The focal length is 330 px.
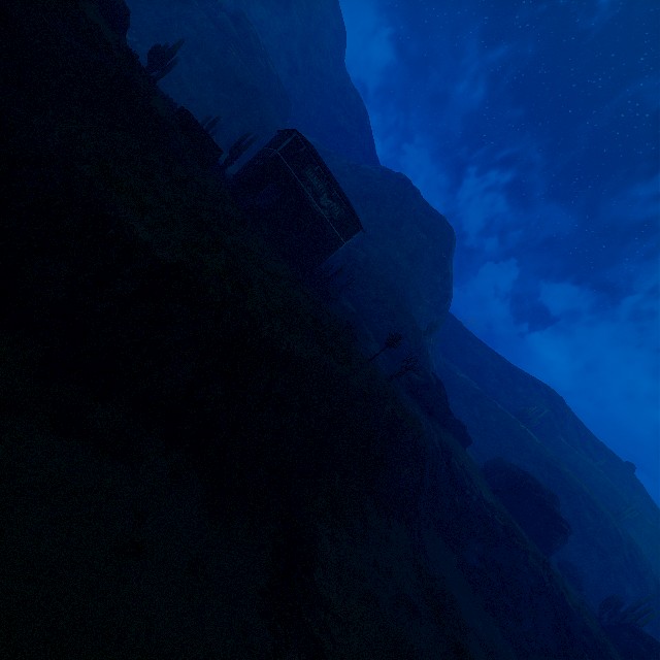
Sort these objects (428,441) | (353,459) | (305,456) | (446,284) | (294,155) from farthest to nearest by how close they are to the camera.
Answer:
(446,284) → (428,441) → (294,155) → (353,459) → (305,456)

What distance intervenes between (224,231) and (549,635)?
3669 cm

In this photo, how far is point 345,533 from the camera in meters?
15.6

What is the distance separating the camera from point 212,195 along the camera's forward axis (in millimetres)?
20203

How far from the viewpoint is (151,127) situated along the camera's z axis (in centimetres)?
1777

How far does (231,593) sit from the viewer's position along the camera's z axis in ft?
35.2

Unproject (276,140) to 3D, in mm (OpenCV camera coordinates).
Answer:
(-4813, -17149, 29906)

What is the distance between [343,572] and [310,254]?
24.8 metres

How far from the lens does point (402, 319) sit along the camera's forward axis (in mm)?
47188

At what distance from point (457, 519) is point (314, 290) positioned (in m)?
23.9

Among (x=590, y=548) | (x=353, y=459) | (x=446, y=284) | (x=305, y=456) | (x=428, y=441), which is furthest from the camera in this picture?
(x=446, y=284)

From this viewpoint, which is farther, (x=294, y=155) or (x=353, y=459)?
(x=294, y=155)

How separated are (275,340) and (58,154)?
11.1m

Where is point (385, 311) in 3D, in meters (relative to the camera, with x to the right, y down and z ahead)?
(7.78, -2.54, 46.53)

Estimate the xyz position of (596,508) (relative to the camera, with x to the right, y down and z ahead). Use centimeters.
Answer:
(4286, 2877, 5306)

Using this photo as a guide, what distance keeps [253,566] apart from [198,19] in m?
67.0

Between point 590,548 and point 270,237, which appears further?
point 590,548

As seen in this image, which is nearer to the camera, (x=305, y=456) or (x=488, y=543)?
(x=305, y=456)

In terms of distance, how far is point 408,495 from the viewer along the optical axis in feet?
73.3

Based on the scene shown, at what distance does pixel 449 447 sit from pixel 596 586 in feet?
115

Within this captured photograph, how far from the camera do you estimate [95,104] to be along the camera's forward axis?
49.1 feet

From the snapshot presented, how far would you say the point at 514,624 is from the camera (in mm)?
24141

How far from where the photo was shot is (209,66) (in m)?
47.1
